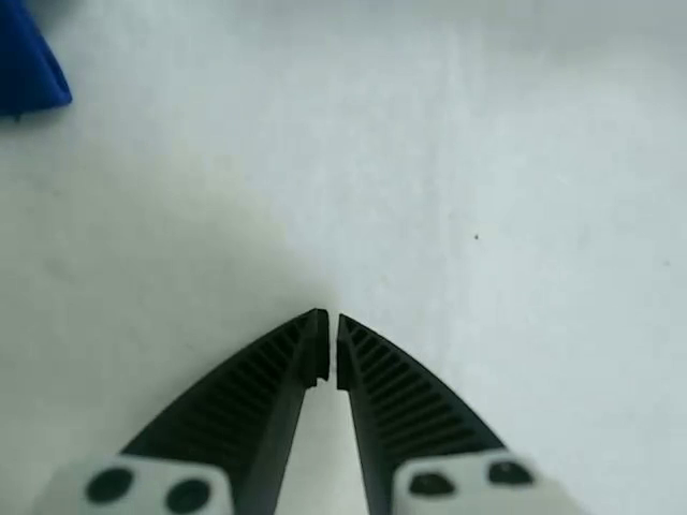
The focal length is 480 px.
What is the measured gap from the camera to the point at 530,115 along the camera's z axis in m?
0.132

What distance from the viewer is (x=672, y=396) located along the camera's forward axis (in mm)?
146

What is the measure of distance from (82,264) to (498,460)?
105mm

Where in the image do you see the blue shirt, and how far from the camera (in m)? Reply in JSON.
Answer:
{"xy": [26, 64], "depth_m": 0.110}

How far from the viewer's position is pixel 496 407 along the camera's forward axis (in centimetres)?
13.8

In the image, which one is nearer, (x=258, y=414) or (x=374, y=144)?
(x=258, y=414)

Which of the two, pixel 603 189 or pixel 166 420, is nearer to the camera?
pixel 166 420

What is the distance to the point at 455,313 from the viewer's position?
0.440ft

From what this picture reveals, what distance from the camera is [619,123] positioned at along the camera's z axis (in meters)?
0.136

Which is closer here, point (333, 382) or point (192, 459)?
point (192, 459)

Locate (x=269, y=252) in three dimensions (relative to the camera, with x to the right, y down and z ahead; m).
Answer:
(-0.022, -0.001, 0.126)

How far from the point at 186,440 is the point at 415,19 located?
112 millimetres

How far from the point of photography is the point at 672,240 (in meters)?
0.141

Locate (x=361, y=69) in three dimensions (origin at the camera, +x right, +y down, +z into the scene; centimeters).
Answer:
(0.2, -4.9, 12.5)

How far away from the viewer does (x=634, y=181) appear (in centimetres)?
13.8

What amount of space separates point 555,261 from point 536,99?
45mm

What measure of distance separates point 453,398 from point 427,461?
0.068 feet

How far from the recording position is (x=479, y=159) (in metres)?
0.131
